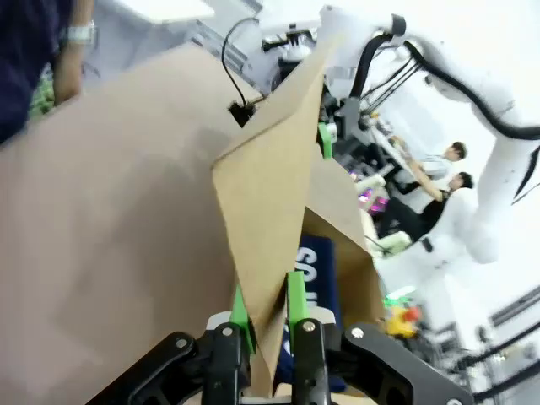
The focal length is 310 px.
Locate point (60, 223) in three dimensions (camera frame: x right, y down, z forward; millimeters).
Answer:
(-193, 15, 233)

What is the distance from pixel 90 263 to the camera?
235 millimetres

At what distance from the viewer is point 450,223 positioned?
74.3 cm

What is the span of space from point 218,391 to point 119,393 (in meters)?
0.034

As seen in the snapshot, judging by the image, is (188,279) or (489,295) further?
(489,295)

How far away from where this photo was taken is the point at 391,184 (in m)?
2.756

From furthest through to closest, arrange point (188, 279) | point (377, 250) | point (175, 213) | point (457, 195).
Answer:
1. point (377, 250)
2. point (457, 195)
3. point (175, 213)
4. point (188, 279)

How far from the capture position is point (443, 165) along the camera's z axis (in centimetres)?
234.6

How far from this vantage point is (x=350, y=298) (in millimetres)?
416

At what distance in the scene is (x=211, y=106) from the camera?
0.551 meters

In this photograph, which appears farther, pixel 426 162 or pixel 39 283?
pixel 426 162

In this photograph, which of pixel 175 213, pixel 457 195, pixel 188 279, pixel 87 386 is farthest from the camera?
pixel 457 195

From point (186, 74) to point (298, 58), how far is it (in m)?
0.296

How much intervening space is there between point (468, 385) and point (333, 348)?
103.4cm

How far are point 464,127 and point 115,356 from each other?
10.381ft

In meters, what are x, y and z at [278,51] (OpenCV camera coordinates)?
(0.010, -0.206, 0.368)

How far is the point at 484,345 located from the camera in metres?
0.928

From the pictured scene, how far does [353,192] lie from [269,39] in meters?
0.524

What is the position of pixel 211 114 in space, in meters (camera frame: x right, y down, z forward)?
(-0.109, -0.169, 0.535)

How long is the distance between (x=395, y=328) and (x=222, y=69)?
2.621 ft

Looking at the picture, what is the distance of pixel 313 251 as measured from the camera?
346 millimetres

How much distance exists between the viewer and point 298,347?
100 millimetres
